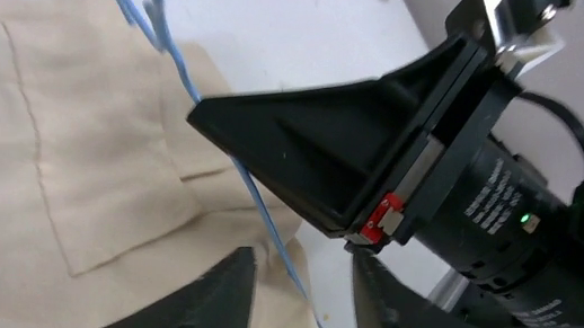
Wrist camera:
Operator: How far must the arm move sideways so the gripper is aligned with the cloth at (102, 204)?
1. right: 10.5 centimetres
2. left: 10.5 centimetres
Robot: 2
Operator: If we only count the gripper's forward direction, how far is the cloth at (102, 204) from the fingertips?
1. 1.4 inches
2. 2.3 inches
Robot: 2
